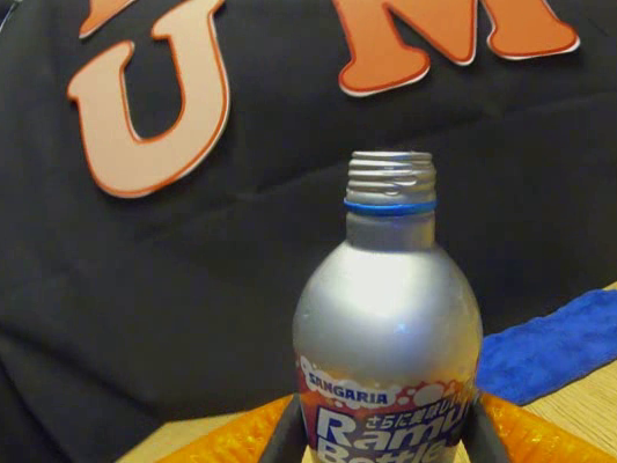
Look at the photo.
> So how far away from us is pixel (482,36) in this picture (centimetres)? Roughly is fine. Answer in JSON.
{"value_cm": 39}
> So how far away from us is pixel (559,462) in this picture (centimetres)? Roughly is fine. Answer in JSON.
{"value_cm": 7}
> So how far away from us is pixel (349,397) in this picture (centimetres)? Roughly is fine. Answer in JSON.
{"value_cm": 10}
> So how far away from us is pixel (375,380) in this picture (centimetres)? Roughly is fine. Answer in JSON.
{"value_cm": 9}
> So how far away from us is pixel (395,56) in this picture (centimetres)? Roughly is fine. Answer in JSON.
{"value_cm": 41}
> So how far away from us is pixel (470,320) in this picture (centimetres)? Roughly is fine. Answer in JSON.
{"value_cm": 10}
